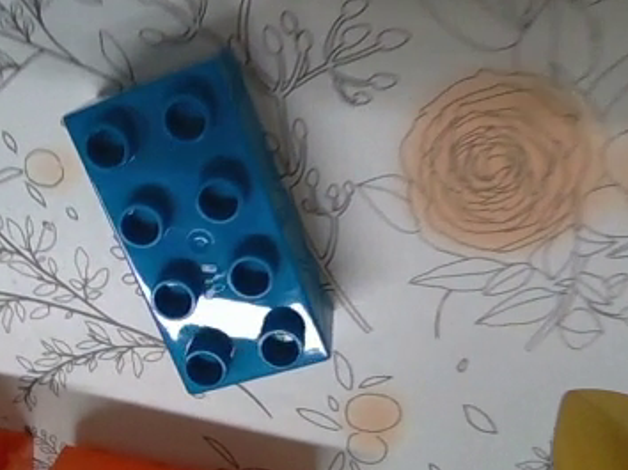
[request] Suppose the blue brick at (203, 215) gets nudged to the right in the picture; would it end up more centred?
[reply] Yes
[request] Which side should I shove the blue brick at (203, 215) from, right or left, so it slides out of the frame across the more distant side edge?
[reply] Left
